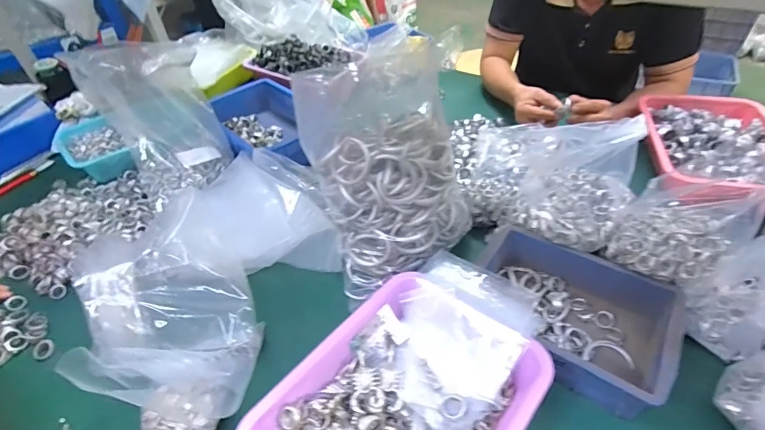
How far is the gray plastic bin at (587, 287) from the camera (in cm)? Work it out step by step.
Opposite edges: (477, 263), (682, 345)
Physical size ≈ 30.3 cm
Size in pixels = √((682 - 477)² + (345 - 263)²) = 221 px
Focal length ≈ 400 px
Depth = focal length · physical size / size in pixels = 400 · 30.3 / 221 = 54.8 cm
